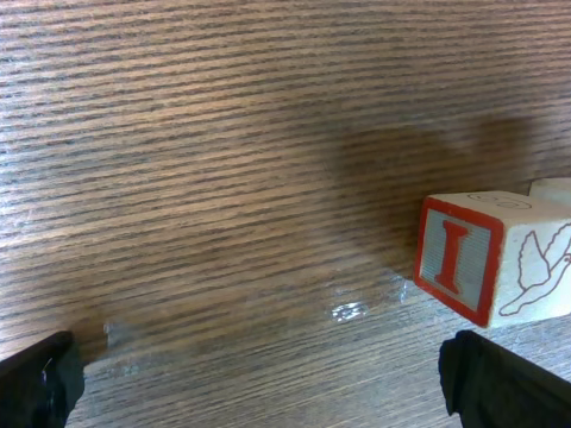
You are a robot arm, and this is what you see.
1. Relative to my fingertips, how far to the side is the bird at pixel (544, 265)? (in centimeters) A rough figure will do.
right: 7 centimeters
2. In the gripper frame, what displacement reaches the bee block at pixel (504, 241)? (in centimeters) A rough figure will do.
right: 6 centimeters, up: 3 centimeters, forward: 1 centimeter
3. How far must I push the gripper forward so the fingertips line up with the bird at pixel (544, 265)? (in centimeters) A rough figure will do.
1 centimeter
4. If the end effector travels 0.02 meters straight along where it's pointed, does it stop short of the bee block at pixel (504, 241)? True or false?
false
